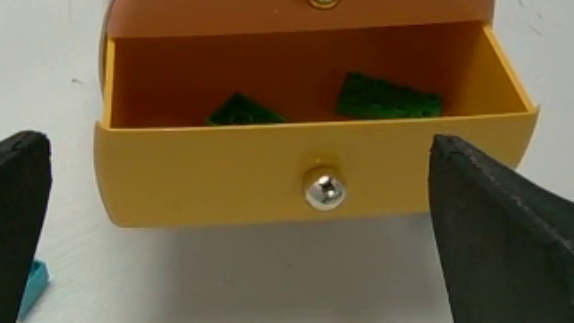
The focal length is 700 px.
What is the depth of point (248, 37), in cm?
41.8
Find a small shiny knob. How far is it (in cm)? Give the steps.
Location: (327, 193)
Edge pixels: (308, 175), (338, 205)
Span in pixels = √((338 − 308)² + (205 − 175)²) = 42 px
Real span ≈ 2.1 cm
Depth = focal length × real span / span in pixels = 700 × 2.1 / 42 = 35.0 cm
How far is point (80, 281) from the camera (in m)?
0.454
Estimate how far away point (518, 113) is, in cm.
34.9
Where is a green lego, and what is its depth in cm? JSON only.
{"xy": [366, 96], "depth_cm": 43.7}
